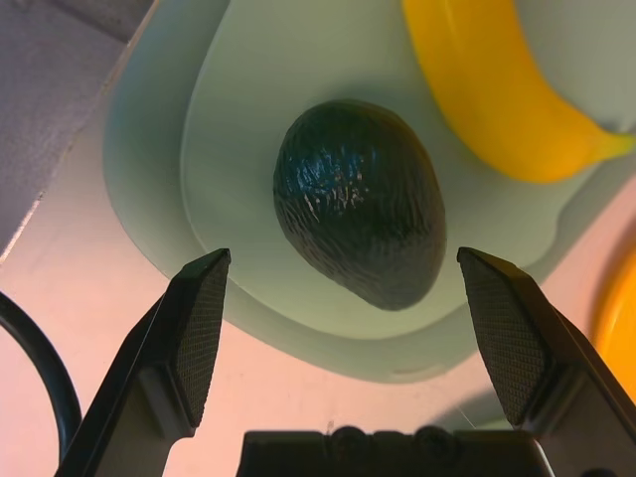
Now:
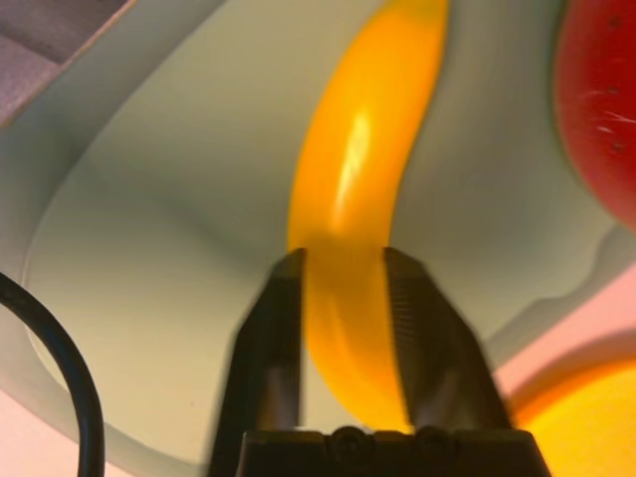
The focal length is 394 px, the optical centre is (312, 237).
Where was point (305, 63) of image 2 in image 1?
out of view
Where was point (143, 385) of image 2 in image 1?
[295, 282]
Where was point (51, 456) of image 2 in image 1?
[223, 370]
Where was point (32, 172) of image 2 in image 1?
[171, 84]
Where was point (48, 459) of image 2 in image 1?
[221, 373]
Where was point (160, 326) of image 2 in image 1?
hidden
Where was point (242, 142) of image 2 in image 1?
[353, 15]
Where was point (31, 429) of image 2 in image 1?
hidden
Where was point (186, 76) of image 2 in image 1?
out of view
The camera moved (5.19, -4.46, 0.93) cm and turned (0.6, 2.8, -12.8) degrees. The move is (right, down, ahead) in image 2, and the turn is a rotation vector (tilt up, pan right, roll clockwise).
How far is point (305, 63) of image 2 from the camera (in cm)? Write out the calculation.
Same point in image 1: out of view, so can't triangulate
Estimated depth ~ 13.6 cm
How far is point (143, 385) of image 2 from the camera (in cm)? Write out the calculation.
Same point in image 1: (295, 282)
Lens distortion: small
With the camera's turn undone = (295, 282) rotated by (-0.6, -2.8, 12.8) degrees = (266, 279)
Shift in x = 266 - 143 = 123 px
Pixels from centre = 266 - 312 = -46 px
Depth = (focal length * move right - pixels from centre * move ahead) / shift = (394 * 5.19 - (-46) * 0.93) / 123 = (2044.86 - (-42.78)) / 123 = 2087.64 / 123 = 17.0 cm
